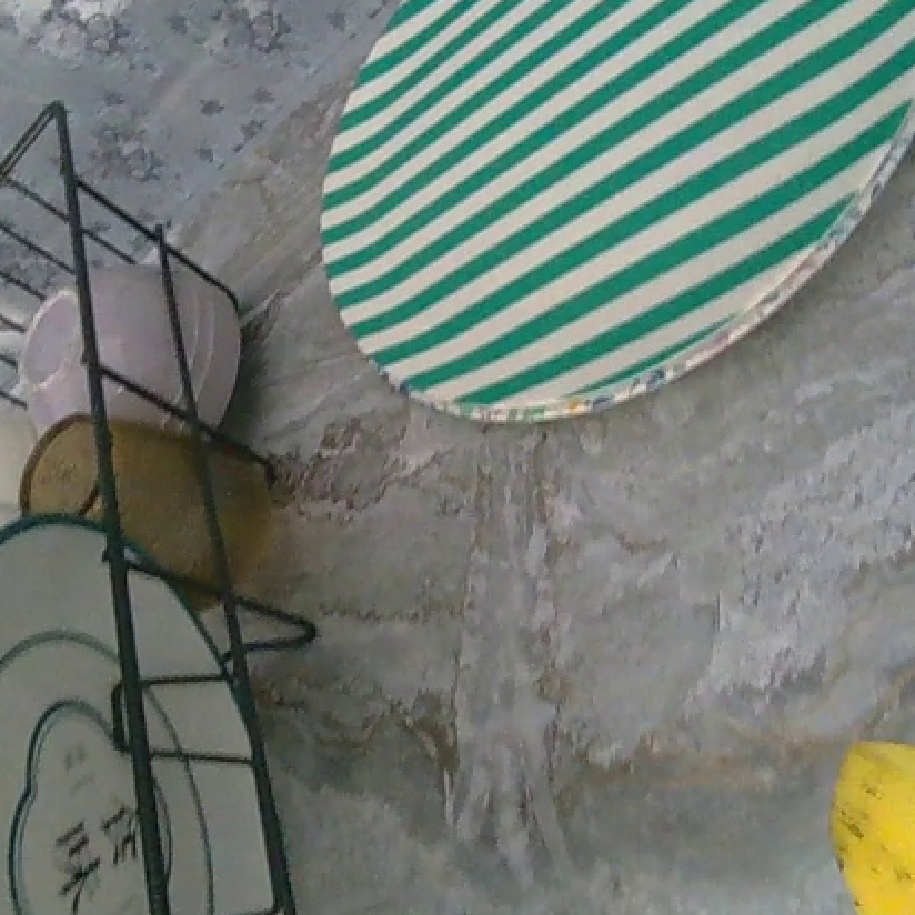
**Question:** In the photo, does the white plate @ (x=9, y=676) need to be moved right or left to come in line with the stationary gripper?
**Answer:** right

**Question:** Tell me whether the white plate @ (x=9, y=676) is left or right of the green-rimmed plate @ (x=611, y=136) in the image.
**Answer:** left

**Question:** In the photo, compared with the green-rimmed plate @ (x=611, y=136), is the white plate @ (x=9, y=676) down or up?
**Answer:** down

